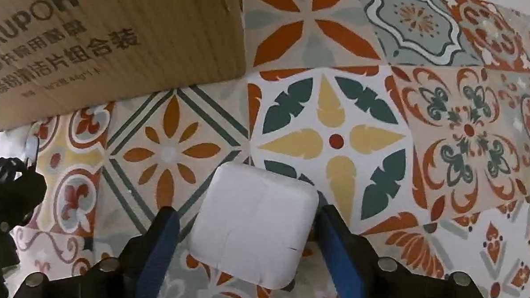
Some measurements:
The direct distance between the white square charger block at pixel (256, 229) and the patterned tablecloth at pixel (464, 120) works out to 14.4 centimeters.
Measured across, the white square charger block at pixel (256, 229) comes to 4.4 centimeters.
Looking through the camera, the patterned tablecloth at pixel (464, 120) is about 13.1 centimeters away.
